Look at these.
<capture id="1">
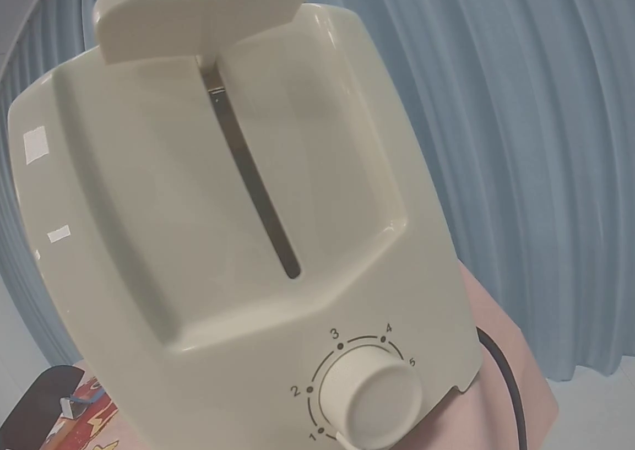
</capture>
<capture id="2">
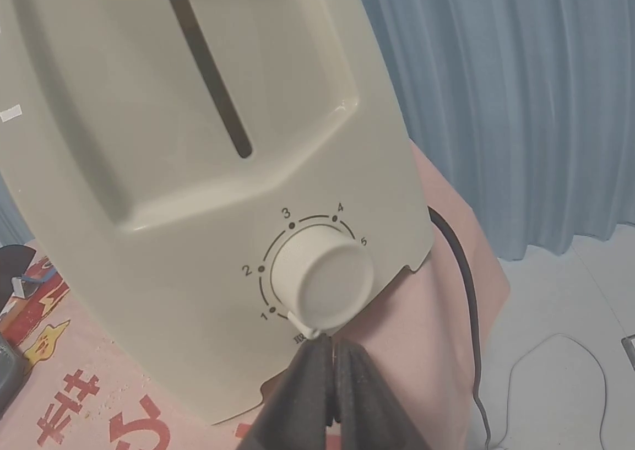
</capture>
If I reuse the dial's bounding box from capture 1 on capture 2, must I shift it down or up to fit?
up
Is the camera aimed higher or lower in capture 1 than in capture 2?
higher
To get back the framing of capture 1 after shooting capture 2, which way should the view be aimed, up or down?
up
